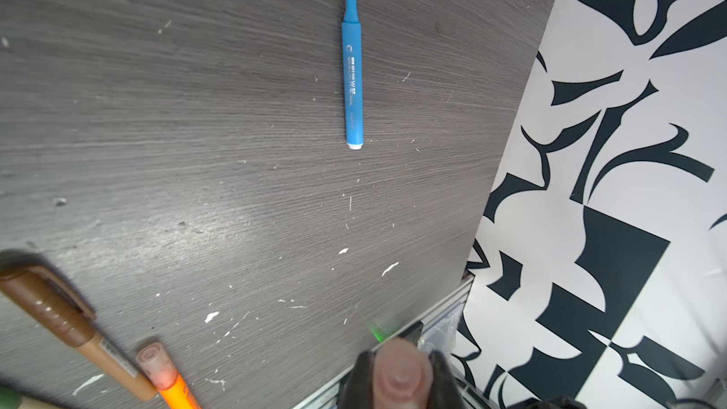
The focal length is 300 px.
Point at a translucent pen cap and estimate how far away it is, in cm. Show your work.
Pixel: (153, 359)
Endpoints: (144, 347), (172, 385)
Apparent size = sqrt((172 - 144)^2 + (385 - 347)^2) = 47 px
Actual size ≈ 3.6 cm
Depth = focal length * actual size / apparent size = 300 * 3.6 / 47 = 23.0 cm
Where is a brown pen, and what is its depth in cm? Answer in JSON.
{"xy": [52, 308], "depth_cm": 16.3}
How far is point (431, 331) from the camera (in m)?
0.651
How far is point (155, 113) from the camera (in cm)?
17.1
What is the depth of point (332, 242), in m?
0.322
